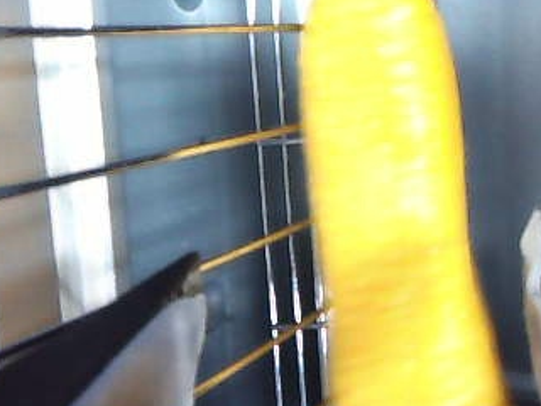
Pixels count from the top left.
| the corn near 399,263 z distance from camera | 128 millimeters |
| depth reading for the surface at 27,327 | 214 millimeters |
